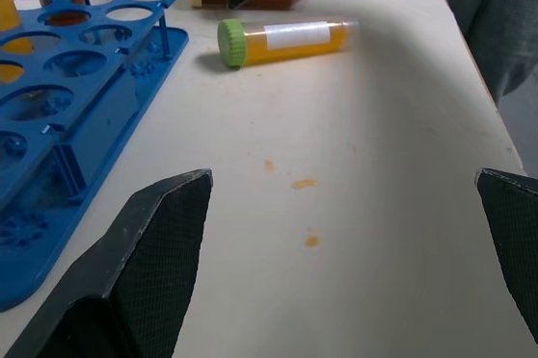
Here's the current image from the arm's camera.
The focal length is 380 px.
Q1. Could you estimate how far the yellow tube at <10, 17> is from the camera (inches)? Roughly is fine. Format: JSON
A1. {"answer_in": 8}

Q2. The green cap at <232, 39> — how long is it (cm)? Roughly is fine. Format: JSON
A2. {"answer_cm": 3}

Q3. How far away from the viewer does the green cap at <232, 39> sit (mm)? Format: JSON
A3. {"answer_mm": 269}

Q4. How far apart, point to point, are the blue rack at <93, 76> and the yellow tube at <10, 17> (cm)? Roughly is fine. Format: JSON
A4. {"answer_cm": 8}

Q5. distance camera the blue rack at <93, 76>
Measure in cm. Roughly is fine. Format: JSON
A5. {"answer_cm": 18}

